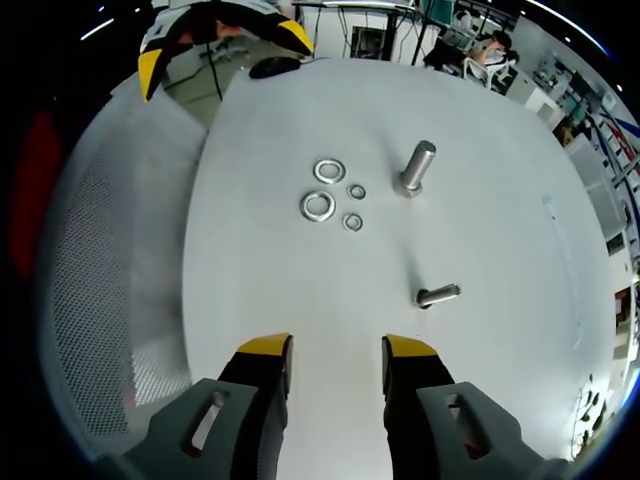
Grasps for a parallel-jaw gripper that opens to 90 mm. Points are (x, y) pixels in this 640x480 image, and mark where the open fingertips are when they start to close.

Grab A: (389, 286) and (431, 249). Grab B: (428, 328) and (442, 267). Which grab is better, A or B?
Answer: B

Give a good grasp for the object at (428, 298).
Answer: [[432, 280], [440, 311]]

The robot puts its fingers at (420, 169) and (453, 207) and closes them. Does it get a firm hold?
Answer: No

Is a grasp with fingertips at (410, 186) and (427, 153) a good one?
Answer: Yes

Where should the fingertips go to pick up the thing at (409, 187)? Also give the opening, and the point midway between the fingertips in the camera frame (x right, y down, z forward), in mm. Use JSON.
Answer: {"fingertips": [[401, 146], [433, 192]], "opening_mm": 62, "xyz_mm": [87, -76, 188]}

